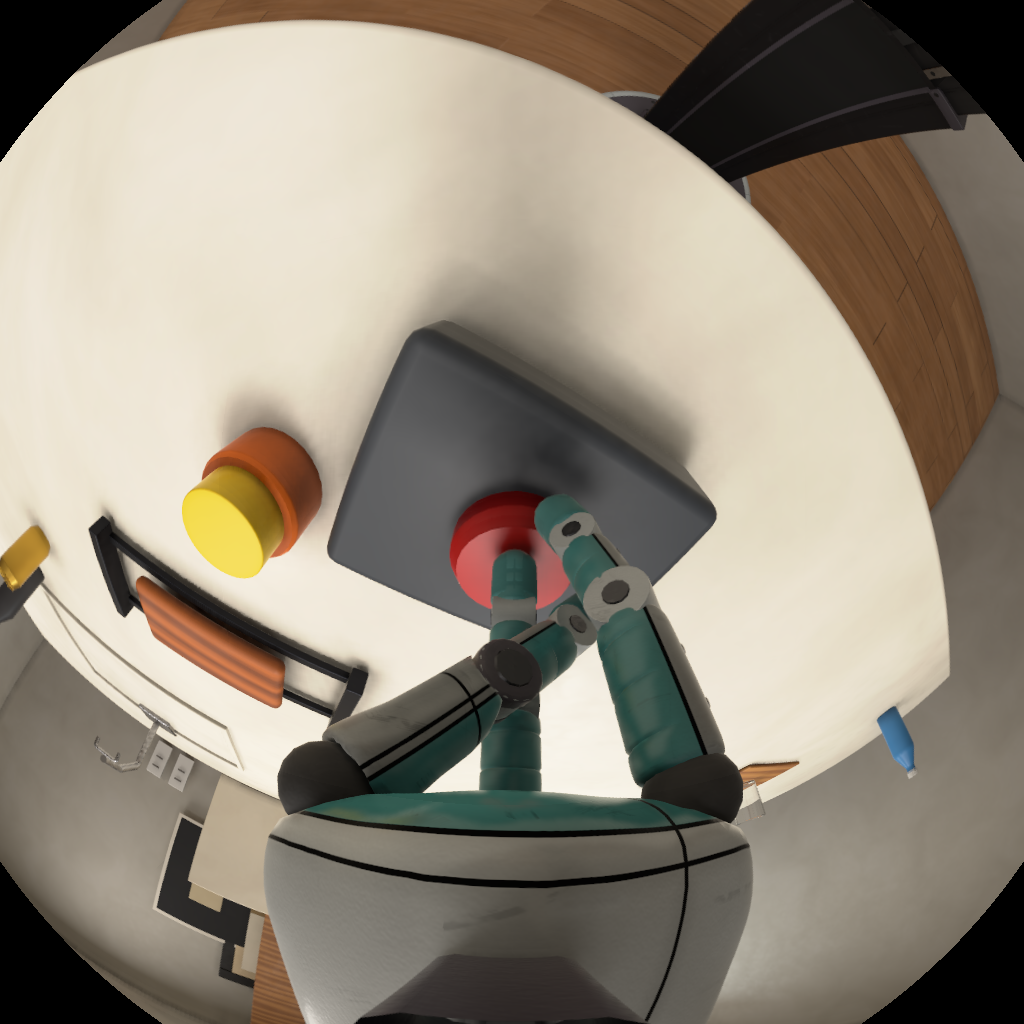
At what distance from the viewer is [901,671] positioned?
39.3 centimetres

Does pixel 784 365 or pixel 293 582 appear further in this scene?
pixel 293 582

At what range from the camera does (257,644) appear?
0.298 m

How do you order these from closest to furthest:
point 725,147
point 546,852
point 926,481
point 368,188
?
point 546,852
point 368,188
point 725,147
point 926,481

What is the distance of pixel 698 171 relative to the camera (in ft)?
0.340

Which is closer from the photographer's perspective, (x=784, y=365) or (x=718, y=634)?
(x=784, y=365)

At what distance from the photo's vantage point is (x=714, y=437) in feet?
0.583

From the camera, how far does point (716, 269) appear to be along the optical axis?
0.130 meters

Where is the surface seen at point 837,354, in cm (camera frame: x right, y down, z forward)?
(18.7, -9.1, 14.3)

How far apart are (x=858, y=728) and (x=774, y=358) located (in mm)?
1095

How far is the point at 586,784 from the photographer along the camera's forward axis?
498mm

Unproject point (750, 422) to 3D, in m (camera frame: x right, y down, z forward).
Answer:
(0.130, -0.049, 0.171)

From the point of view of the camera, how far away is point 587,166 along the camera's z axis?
0.358ft

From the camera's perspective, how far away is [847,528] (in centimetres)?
20.9

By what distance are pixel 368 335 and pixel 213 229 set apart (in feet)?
0.398

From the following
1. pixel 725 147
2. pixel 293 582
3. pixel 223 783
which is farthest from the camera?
pixel 223 783

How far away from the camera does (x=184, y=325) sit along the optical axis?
139 millimetres

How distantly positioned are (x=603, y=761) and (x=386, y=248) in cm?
58.1

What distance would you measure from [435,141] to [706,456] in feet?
0.681

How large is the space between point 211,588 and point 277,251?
0.284 metres

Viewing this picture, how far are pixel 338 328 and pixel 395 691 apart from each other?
314 millimetres

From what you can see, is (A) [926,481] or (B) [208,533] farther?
(A) [926,481]

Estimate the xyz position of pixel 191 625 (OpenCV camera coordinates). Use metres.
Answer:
(-0.288, 0.102, 0.238)
